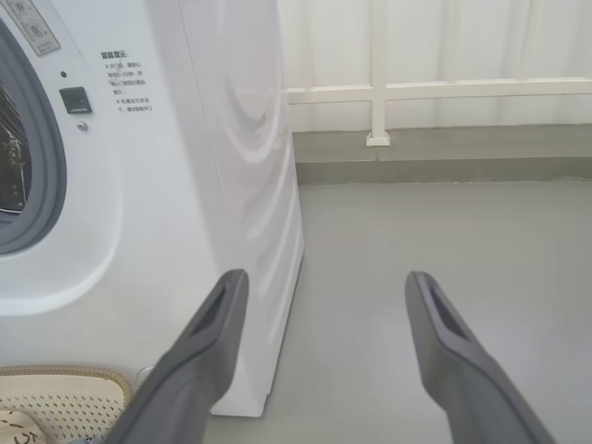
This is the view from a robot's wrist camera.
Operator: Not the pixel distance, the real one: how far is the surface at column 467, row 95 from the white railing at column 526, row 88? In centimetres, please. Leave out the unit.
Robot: 15.8
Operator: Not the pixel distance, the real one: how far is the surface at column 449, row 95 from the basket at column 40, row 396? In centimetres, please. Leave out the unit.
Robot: 117.7
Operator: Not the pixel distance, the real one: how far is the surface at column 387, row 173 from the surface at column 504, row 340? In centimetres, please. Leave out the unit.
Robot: 63.4
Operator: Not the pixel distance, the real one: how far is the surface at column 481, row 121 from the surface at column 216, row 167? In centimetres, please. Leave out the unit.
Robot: 117.6
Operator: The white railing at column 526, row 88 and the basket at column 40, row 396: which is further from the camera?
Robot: white railing
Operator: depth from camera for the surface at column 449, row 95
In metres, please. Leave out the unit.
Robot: 1.163
